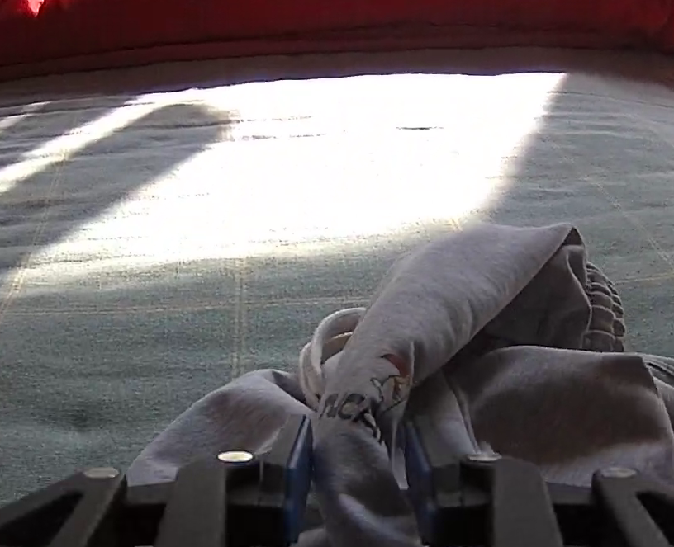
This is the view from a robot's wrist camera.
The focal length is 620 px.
how much farther the spot at (499, 167) is than the spot at (81, 356): 8 inches
the spot at (499, 167) / the spot at (591, 36) distance: 19 inches
the spot at (116, 378) range from camera: 13 inches
